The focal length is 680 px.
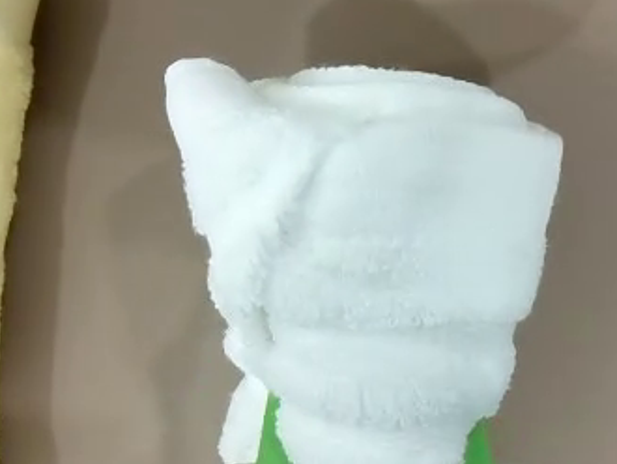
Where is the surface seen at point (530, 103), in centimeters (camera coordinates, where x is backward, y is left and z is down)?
(-17.1, -5.8, -3.4)

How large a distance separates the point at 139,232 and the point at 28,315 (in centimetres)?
5.7

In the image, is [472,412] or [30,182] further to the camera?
[30,182]

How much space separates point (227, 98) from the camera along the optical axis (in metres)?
0.118

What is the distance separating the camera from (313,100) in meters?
0.116

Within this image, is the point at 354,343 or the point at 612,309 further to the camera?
the point at 612,309

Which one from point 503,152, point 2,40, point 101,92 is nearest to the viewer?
point 503,152

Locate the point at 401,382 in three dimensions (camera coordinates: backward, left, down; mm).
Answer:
(-110, -15, 25)

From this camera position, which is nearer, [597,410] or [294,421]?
[294,421]

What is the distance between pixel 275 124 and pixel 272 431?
0.057 m

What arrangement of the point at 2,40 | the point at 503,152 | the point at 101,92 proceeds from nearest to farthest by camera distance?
the point at 503,152
the point at 2,40
the point at 101,92

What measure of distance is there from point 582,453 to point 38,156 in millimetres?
196

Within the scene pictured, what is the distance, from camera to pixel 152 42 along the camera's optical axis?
0.649 ft

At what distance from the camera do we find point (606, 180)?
0.169 meters

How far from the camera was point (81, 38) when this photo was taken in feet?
0.671

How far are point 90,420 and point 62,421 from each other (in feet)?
0.044

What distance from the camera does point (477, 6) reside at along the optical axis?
0.171 metres

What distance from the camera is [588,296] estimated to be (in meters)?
0.175

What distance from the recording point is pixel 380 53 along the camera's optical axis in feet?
0.591

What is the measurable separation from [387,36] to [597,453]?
0.442 ft

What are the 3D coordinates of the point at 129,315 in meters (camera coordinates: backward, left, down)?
(-0.215, 0.058, 0.026)

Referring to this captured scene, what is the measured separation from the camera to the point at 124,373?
8.66 inches

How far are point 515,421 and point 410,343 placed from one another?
9.5 cm
